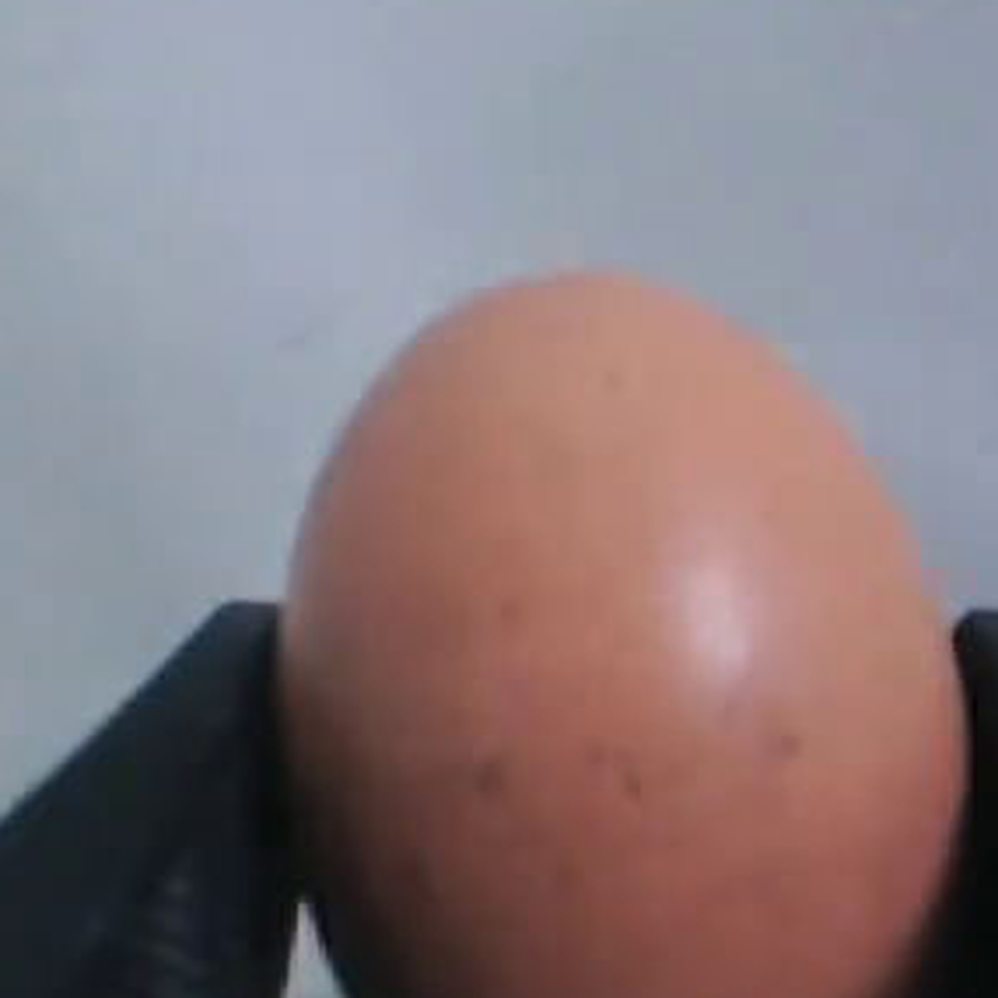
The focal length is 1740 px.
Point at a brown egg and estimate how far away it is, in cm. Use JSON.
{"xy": [628, 730], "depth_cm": 9.6}
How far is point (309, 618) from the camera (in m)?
0.107
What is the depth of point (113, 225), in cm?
45.8
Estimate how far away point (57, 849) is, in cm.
8.7
